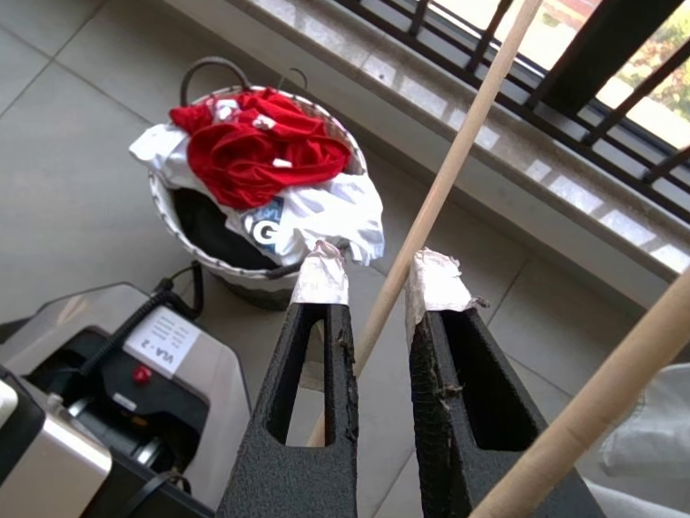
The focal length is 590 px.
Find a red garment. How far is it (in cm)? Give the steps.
Pixel: (234, 148)
Edges: (190, 167), (318, 119)
Span in the image = √((318 - 190)² + (167 - 119)²) = 137 px
Actual span ≈ 22.6 cm
Depth = focal length · actual span / span in the image = 590 · 22.6 / 137 = 97.3 cm
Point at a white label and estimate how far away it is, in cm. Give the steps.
Pixel: (165, 334)
Edges: (146, 363), (177, 314)
Span in the image = √((177 - 146)² + (363 - 314)²) = 58 px
Actual span ≈ 9.9 cm
Depth = focal length · actual span / span in the image = 590 · 9.9 / 58 = 100.7 cm
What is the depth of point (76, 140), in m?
1.365
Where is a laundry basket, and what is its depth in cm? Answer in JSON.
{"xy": [262, 286], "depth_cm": 103.9}
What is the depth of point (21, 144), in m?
1.359
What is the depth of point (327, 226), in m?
0.954
